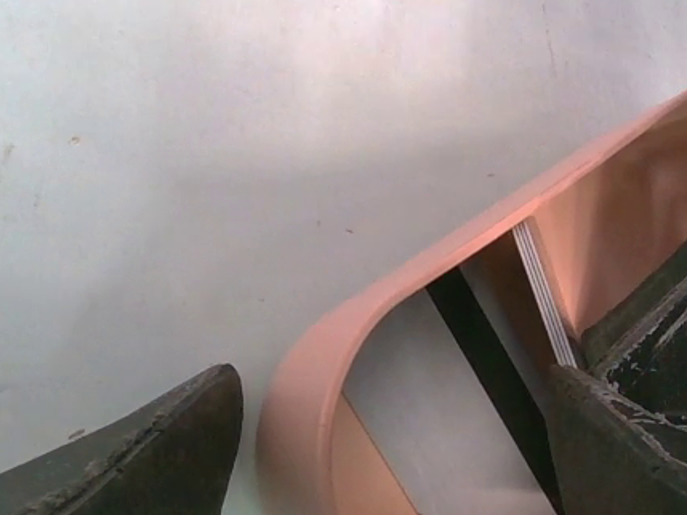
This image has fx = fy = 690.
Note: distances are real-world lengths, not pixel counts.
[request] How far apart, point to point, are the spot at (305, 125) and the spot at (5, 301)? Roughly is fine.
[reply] 8 centimeters
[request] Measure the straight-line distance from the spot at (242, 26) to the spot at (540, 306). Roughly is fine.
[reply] 11 centimeters
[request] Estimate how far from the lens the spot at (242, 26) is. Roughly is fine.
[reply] 18 centimeters
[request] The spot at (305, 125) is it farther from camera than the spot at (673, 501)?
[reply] yes
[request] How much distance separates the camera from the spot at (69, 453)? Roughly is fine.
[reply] 10 centimeters
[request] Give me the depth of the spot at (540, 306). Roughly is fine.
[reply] 19 centimeters
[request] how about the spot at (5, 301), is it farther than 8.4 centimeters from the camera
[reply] yes
